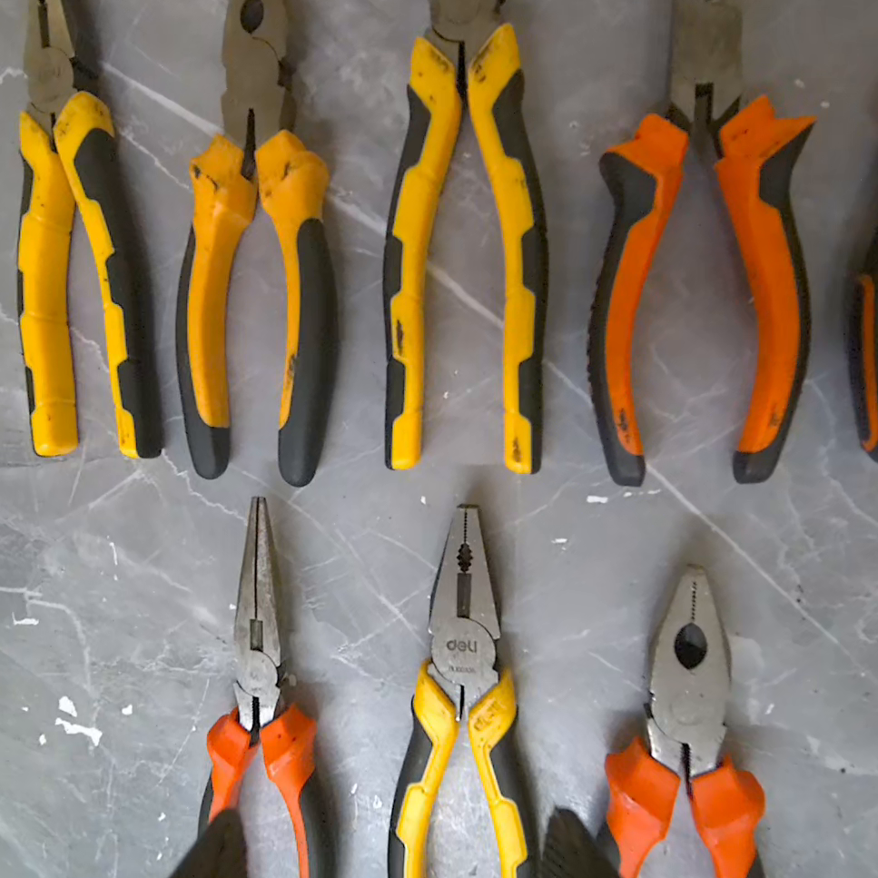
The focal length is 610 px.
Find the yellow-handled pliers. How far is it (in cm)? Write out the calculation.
Location: (64, 123)
Edge pixels: (22, 209), (127, 198)
Span in the image = √((127 − 22)² + (209 − 198)²) = 106 px
Actual span ≈ 4.1 cm
Depth = focal length × actual span / span in the image = 610 × 4.1 / 106 = 23.6 cm
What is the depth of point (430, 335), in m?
0.209
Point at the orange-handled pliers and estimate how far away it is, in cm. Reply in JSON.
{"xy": [681, 758], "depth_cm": 18.9}
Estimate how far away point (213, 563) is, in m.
0.239
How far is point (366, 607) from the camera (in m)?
0.225
